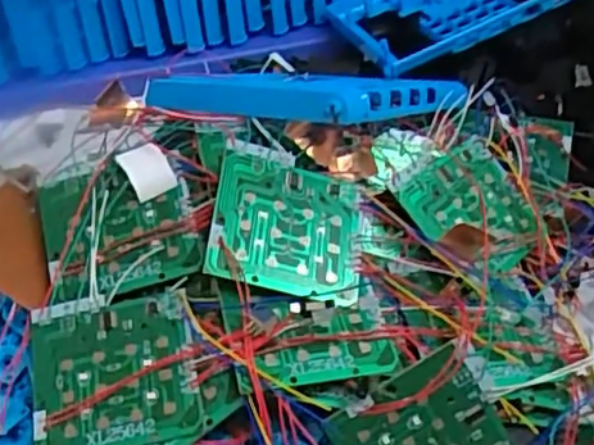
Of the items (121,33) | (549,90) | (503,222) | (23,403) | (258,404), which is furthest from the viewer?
(121,33)

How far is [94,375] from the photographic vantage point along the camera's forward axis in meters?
0.338

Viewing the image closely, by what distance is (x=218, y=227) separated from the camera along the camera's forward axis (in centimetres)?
35.1

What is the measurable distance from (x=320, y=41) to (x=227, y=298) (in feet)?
1.092

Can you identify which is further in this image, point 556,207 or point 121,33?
point 121,33

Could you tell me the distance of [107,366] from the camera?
33.9 centimetres

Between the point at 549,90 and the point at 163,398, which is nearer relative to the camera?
the point at 163,398

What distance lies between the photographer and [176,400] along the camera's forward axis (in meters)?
0.329

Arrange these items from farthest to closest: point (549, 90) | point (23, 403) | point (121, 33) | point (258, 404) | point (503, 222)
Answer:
point (121, 33) → point (549, 90) → point (503, 222) → point (23, 403) → point (258, 404)

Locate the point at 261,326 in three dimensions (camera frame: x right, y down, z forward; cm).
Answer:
(-1.5, 4.4, 32.6)

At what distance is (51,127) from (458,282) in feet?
1.025

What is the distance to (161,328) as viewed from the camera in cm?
34.5

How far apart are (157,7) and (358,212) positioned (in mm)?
276

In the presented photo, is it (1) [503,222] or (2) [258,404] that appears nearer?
(2) [258,404]

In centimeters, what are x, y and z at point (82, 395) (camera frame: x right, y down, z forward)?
(-9.4, 7.6, 33.4)

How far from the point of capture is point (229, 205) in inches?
14.10

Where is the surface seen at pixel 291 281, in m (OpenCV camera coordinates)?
(-0.002, 0.027, 0.348)

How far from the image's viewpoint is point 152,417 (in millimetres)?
325

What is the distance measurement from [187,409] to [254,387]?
31 millimetres

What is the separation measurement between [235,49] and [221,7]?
0.115 feet

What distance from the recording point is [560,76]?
0.508m

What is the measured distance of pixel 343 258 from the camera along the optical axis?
1.188ft

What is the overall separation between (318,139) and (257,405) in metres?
0.146
